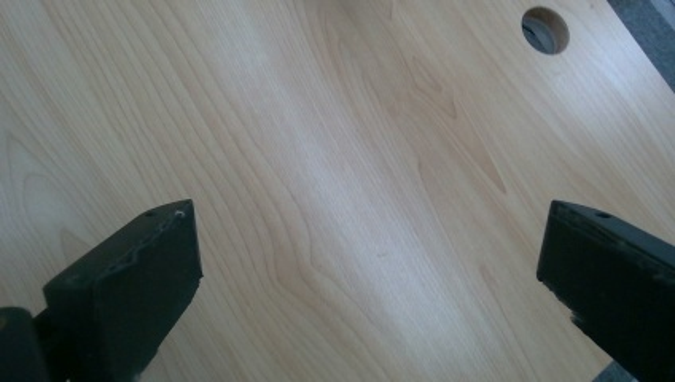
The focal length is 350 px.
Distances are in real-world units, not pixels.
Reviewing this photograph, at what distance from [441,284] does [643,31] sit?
0.360 m

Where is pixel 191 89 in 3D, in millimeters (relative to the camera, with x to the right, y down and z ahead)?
(-104, -72, 247)

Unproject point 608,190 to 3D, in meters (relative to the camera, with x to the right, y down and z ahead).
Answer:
(0.233, 0.000, 0.294)

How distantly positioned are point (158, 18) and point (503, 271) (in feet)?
1.051

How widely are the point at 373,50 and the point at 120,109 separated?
0.631ft

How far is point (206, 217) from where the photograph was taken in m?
0.233

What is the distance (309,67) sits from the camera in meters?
0.266

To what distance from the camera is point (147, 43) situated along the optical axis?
9.77 inches

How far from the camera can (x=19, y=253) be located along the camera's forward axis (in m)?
0.211

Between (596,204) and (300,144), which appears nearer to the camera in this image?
(300,144)

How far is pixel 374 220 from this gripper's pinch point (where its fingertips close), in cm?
14.2

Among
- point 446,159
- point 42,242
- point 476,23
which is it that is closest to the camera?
point 42,242

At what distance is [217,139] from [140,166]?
0.053 m

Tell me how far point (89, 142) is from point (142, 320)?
21.6 cm

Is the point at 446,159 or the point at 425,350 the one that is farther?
the point at 446,159

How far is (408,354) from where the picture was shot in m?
0.239

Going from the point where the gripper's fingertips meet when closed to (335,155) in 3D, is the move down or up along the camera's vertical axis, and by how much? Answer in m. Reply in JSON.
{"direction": "up", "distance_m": 0.033}

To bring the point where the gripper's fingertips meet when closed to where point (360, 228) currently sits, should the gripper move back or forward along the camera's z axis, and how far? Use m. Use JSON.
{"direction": "forward", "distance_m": 0.137}

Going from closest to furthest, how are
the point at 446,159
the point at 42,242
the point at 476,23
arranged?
the point at 42,242, the point at 446,159, the point at 476,23

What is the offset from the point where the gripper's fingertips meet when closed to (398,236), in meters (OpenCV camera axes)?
(0.036, 0.027, 0.141)

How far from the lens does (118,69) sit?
24.1 cm

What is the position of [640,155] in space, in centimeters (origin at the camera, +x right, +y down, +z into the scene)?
(27.2, -3.2, 30.7)

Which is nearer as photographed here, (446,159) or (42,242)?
(42,242)

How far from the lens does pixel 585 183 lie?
291 mm

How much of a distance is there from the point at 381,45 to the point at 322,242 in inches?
6.54

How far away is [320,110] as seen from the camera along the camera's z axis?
261mm

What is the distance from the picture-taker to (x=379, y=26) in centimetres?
28.4
